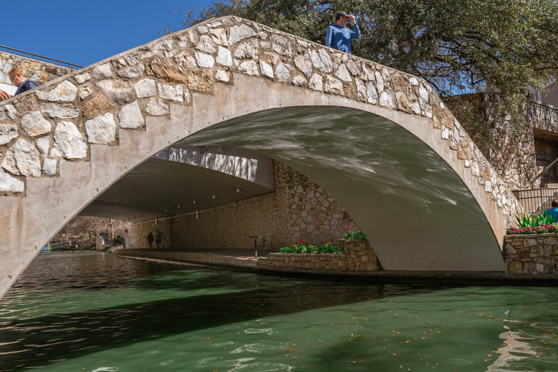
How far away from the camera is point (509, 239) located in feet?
32.7

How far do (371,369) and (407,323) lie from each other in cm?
217

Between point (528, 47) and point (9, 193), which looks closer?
point (9, 193)

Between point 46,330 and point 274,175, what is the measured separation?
1243 centimetres

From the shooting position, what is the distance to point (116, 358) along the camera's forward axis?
17.2 ft

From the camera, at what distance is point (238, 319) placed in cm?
718

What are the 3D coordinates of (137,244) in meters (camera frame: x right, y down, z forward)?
(-11.51, 4.77, 38.74)

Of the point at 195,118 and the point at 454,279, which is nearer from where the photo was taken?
the point at 195,118

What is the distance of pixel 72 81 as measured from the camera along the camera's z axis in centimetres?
412

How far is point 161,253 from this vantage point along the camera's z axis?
2469 cm

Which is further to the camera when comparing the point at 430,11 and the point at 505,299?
the point at 430,11

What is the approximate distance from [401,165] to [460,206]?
181cm

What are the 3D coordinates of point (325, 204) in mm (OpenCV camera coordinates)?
(1606, 641, 16445)

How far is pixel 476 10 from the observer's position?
13.9 m

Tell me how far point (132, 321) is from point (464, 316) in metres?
5.00

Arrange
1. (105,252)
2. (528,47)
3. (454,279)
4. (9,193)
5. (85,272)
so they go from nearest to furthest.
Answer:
(9,193), (454,279), (528,47), (85,272), (105,252)

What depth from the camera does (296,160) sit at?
9178 millimetres

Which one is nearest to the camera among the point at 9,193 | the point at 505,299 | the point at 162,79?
the point at 9,193

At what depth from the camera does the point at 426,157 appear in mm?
8279

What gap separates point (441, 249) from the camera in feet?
35.3

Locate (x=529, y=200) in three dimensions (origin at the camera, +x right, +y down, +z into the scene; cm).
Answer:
(723, 43, 1365)

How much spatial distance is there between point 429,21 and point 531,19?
3217 mm

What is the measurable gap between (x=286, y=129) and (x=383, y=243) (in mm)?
5527
